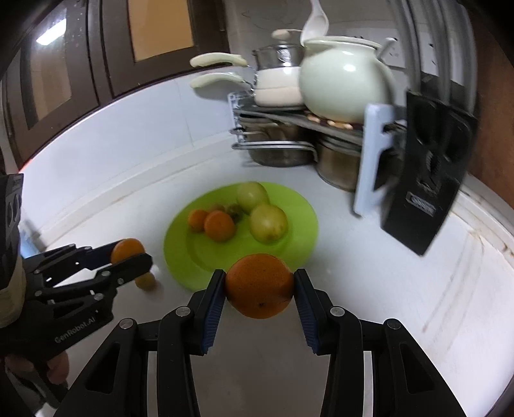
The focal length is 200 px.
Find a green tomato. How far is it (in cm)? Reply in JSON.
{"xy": [252, 194], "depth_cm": 29.0}
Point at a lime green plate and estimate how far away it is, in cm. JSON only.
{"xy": [191, 257], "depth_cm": 25.3}
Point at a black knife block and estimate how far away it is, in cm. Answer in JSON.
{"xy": [425, 180], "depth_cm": 17.1}
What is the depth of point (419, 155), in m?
0.164
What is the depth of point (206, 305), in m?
0.078
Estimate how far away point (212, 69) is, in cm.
43.6
